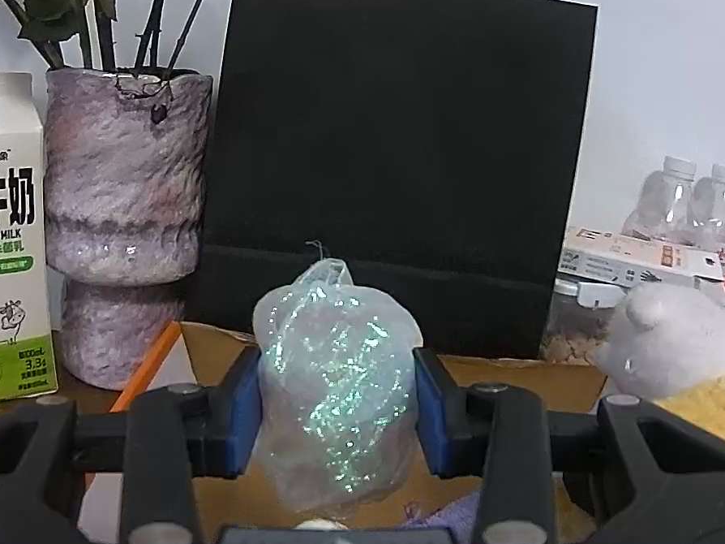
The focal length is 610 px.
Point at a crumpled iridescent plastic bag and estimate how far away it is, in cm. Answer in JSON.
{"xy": [334, 395], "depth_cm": 12.8}
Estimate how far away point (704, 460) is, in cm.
7.6
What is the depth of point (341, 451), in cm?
12.6
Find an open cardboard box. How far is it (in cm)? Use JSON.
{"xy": [212, 355], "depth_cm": 41.6}
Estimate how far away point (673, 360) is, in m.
0.183
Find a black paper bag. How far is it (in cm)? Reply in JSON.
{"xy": [400, 158], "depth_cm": 40.7}
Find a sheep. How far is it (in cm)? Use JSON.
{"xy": [716, 386], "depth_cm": 16.1}
